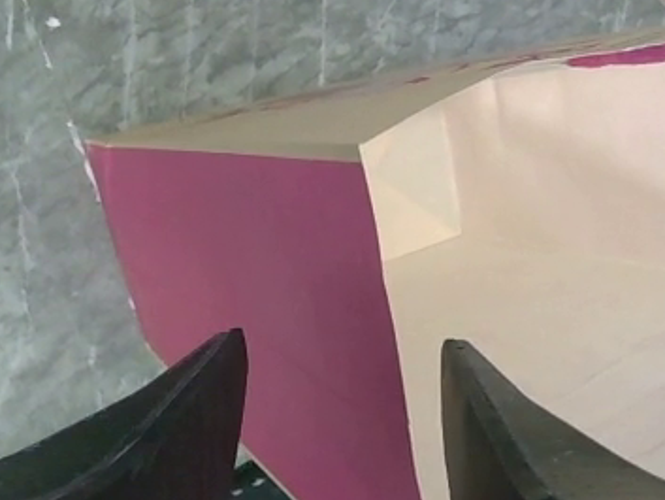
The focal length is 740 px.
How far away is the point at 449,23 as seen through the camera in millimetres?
449

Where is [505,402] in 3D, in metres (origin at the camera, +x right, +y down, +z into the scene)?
(0.025, 0.022, 0.104)

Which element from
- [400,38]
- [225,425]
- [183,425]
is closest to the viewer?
[183,425]

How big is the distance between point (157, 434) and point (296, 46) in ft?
1.116

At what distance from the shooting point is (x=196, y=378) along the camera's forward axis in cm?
11.5

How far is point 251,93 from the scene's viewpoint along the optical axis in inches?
15.67

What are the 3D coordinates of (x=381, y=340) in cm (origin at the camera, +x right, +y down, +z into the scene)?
(1.0, 1.8, 14.3)

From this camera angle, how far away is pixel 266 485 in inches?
17.20

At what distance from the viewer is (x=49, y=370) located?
1.221 ft

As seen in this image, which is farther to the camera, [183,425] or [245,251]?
[245,251]

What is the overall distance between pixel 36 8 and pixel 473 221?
0.263m

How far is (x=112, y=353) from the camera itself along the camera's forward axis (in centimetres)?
38.5

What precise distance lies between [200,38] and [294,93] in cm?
5.8

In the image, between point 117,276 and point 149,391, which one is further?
point 117,276

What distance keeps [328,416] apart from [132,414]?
0.265 ft

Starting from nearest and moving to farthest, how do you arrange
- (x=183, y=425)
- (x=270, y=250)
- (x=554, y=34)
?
(x=183, y=425)
(x=270, y=250)
(x=554, y=34)

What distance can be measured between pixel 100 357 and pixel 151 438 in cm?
30.9

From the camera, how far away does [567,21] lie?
19.33 inches

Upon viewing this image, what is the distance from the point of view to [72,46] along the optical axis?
35.5 centimetres

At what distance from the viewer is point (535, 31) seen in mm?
479

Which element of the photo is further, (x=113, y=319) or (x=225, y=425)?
(x=113, y=319)

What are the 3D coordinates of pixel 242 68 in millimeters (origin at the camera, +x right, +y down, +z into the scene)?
(-47, -95, 394)

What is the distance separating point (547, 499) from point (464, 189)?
0.393 metres
